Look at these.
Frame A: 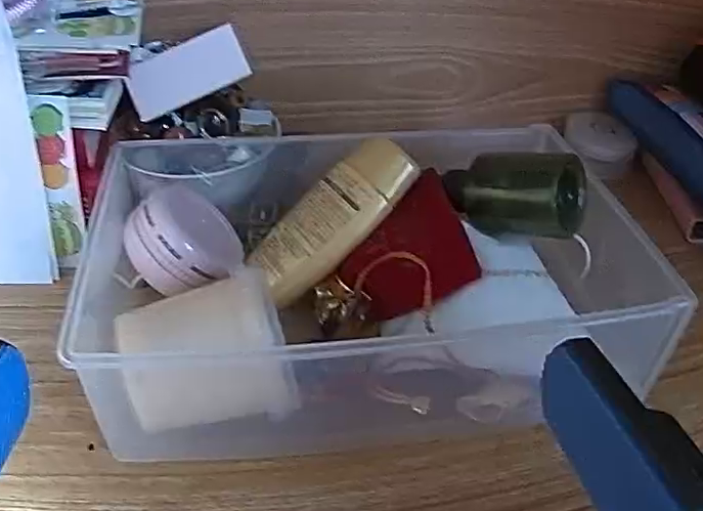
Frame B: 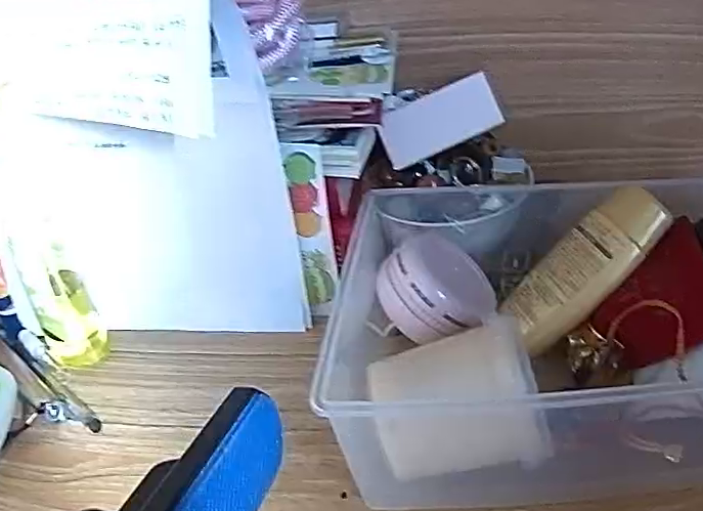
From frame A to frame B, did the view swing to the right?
No
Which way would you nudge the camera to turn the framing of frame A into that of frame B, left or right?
Left
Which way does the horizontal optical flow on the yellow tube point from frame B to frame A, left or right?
Left
